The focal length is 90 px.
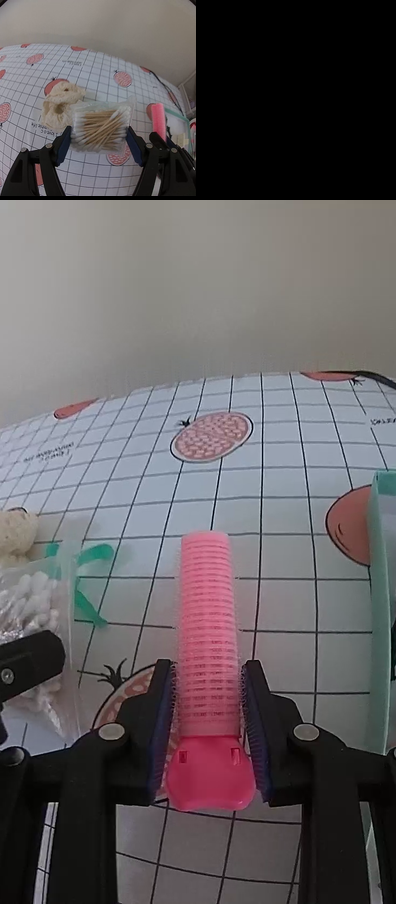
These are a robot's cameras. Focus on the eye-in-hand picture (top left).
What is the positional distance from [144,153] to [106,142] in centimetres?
5.0

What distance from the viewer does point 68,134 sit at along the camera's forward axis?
95mm

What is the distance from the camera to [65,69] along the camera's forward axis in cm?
25.4

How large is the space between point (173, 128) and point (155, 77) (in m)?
0.225

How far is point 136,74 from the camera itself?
0.316m

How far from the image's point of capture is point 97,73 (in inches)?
10.75

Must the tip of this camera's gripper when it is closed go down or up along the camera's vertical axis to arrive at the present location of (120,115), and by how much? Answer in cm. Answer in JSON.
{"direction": "up", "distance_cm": 2.2}

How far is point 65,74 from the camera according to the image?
246 millimetres

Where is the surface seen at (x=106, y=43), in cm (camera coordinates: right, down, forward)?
(3.8, -25.0, 37.2)

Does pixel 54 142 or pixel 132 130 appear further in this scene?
pixel 132 130

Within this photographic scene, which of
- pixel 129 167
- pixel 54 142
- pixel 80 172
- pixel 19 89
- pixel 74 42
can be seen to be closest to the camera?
pixel 54 142

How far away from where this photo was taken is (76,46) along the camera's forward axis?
12.79 inches

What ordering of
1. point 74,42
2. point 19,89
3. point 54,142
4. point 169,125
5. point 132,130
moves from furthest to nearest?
point 74,42 → point 169,125 → point 19,89 → point 132,130 → point 54,142

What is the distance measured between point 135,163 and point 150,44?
17.89 inches

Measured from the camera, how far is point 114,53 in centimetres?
40.7

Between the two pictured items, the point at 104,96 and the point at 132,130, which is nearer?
the point at 132,130

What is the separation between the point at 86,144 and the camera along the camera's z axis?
0.097 m

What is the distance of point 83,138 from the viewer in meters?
0.097

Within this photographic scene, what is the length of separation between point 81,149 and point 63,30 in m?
0.466

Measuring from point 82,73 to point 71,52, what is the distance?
11.8cm

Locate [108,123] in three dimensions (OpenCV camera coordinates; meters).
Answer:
(0.012, 0.029, 0.102)

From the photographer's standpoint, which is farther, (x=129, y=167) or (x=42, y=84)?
(x=42, y=84)

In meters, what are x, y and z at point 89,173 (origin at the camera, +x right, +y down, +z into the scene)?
(-0.018, 0.151, 0.139)

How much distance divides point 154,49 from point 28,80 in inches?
20.31

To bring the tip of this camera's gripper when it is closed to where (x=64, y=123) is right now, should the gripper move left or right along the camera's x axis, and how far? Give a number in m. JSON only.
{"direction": "left", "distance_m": 0.062}

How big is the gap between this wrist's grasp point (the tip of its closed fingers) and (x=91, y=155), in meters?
0.080

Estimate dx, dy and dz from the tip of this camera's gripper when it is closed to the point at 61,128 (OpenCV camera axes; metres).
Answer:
(-0.069, 0.014, 0.028)
